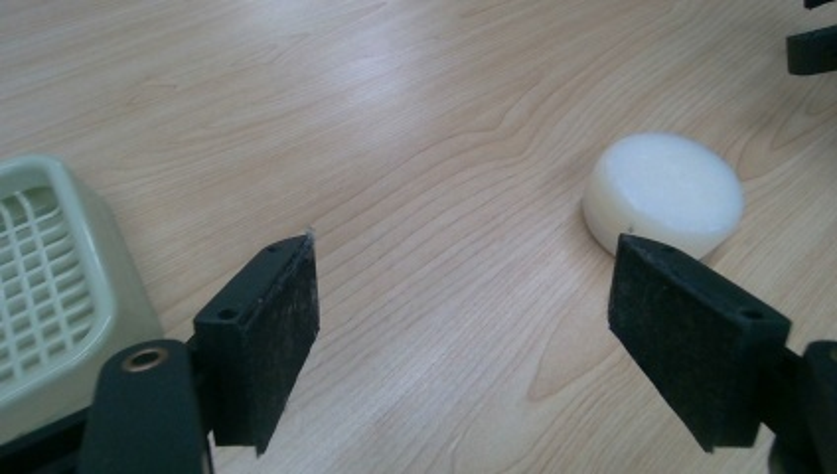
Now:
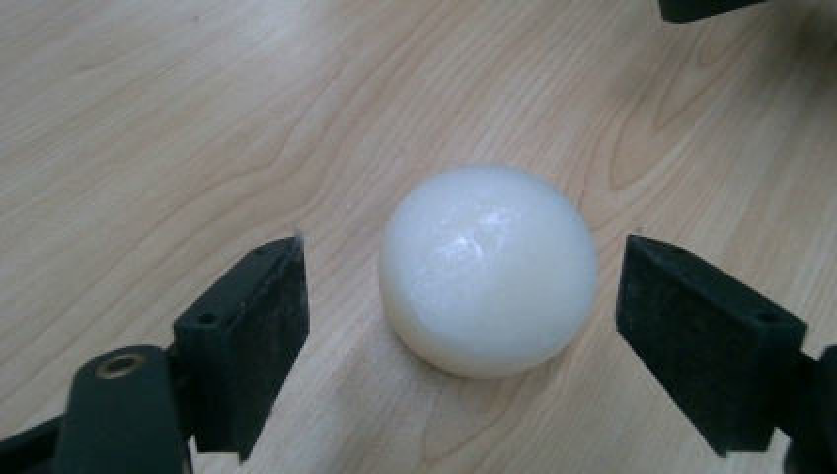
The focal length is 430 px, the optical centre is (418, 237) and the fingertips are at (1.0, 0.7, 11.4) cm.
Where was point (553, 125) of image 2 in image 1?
[693, 135]
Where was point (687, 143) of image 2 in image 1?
[797, 160]
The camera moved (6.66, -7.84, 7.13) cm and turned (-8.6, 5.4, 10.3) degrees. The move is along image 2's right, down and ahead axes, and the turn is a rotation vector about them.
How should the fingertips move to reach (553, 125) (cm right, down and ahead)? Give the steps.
Match in image 1: (693, 135)
Lens distortion: small
Without the rotation = (693, 135) rotated by (8.6, -5.4, -10.3) degrees = (624, 26)
Disparity in y = 26 - 125 = -99 px
Pixels from centre = 26 - 237 = -211 px
Depth = (focal length * move down - pixels from centre * move ahead) / disparity = (430 * (-7.84) - (-211) * 7.13) / (-99) = (-3371.2 - (-1504.43)) / (-99) = -1866.77 / (-99) = 18.9 cm
Right of the camera = (x - centre x) * depth / focal length = (553 - 418) * 18.9 / 430 = 5.9 cm
Down from the camera = (y - centre y) * depth / focal length = (125 - 237) * 18.9 / 430 = -4.9 cm
Offset = (right, down, depth) - fingertips = (5.9, -4.9, 18.9) - (1.0, 0.7, 11.4) = (4.9, -5.6, 7.5) cm
Between the fingers? no
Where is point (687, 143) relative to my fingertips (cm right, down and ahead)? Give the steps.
Match in image 1: (797, 160)
Lens distortion: small
Without the rotation = (797, 160) rotated by (8.6, -5.4, -10.3) degrees = (722, 37)
Disparity in y = 37 - 143 = -106 px
Pixels from centre = 37 - 237 = -200 px
Depth = (focal length * move down - pixels from centre * move ahead) / disparity = (430 * (-7.84) - (-200) * 7.13) / (-106) = (-3371.2 - (-1426)) / (-106) = -1945.2 / (-106) = 18.4 cm
Right of the camera ≈ 11.7 cm
Down from the camera ≈ -4.1 cm
Offset = (right, down, depth) - fingertips = (11.7, -4.1, 18.4) - (1.0, 0.7, 11.4) = (10.7, -4.8, 7.0) cm
Between the fingers? no
